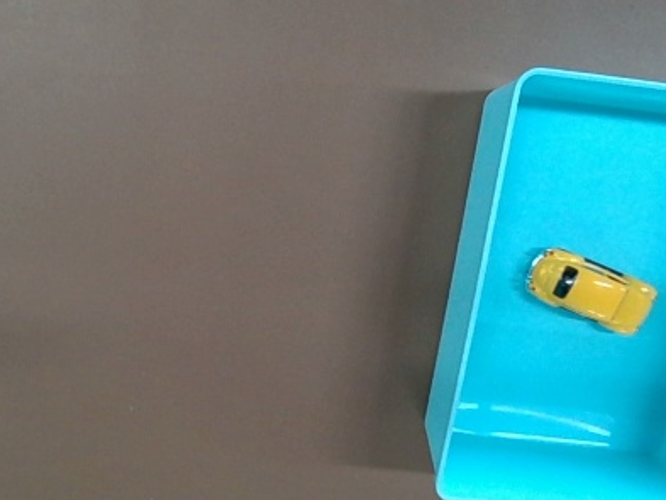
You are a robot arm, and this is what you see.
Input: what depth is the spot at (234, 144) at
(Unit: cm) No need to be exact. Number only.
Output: 54
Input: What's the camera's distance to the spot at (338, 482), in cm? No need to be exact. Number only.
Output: 61
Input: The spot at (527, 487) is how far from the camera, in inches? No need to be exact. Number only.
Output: 20
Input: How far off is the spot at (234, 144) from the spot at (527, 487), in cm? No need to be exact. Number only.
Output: 36
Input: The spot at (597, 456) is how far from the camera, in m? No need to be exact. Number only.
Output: 0.59
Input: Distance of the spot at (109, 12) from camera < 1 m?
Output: yep
